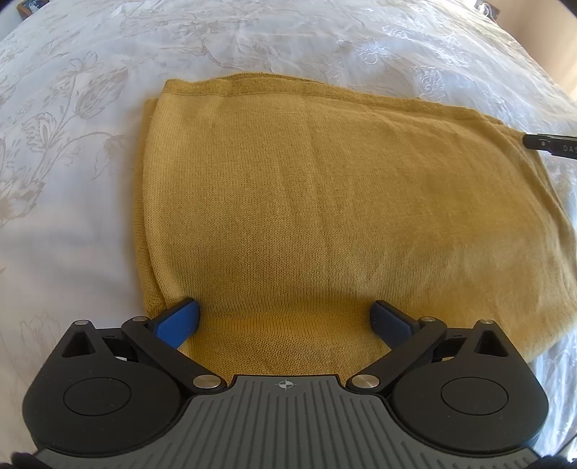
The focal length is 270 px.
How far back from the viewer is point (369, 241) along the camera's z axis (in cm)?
13.9

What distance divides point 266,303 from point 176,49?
0.24 meters

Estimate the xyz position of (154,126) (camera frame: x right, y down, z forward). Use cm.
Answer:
(-8.6, -7.5, 14.9)

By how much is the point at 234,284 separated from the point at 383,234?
0.273 feet

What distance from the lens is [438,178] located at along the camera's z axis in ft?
0.53

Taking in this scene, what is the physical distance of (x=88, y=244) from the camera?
124 millimetres

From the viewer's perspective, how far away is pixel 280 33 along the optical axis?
0.714 feet

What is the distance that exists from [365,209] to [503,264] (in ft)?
0.38

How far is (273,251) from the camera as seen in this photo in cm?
13.1

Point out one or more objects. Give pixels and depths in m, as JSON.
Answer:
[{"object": "white embroidered bedspread", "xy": [72, 180], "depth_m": 0.136}, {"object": "mustard-yellow knitted garment", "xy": [324, 201], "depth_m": 0.145}]

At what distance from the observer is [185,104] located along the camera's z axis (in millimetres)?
165

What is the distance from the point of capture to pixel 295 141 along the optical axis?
160 mm

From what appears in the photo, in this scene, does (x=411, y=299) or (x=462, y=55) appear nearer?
(x=411, y=299)

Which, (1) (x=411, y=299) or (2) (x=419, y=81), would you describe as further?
(2) (x=419, y=81)

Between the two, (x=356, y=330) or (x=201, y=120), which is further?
(x=201, y=120)

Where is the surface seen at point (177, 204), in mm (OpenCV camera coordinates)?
(-57, -20, 133)

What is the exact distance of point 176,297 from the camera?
0.12 metres

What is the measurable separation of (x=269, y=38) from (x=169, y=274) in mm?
238
